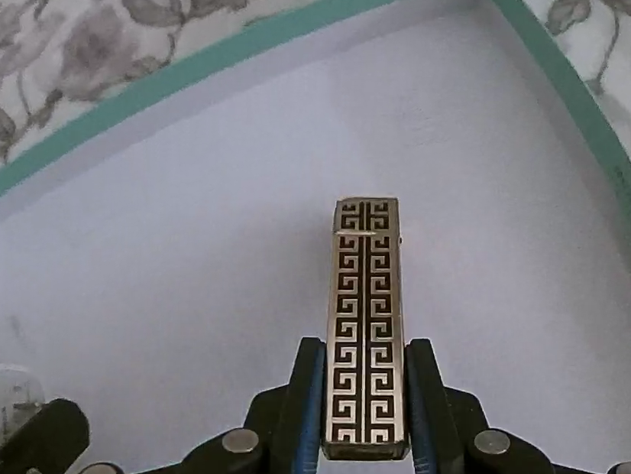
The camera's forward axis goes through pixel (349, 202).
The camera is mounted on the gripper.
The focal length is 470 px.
Input: Compute the position of the patterned metal bar relative to the camera in cm. Axis convention: x forward, y right, z up.
Output: (10.1, 0.1, -4.1)
